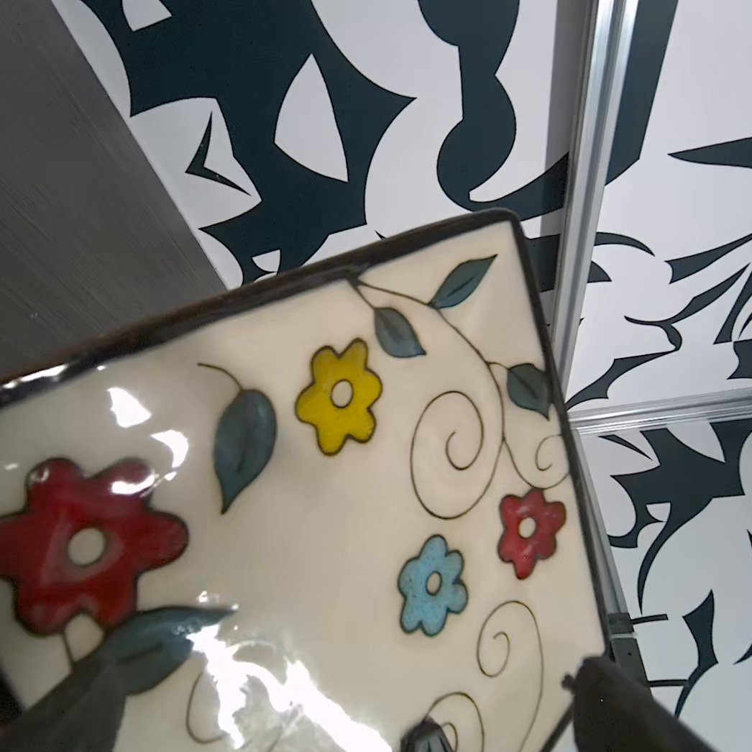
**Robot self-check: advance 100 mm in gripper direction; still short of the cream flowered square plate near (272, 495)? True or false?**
False

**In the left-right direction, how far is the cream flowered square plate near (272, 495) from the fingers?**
Left: 2 cm

